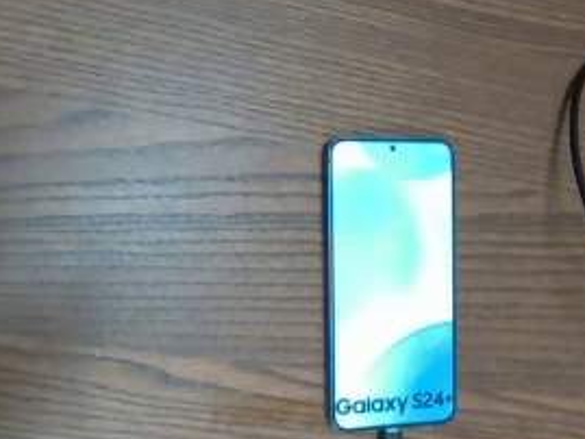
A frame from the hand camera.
How do pixel (549, 172) and pixel (235, 77) compare, which is closer to the camera?

pixel (235, 77)

What depth does the camera see pixel (109, 151) at? (in millimetres) No need to be exact.

350 mm

Tell me how far into the scene pixel (279, 411) sits, measured from the camera. (in millimetres) No need to be exact.

381 mm

Between pixel (523, 222) and pixel (5, 353), which is further from where the shot was taken?

pixel (523, 222)

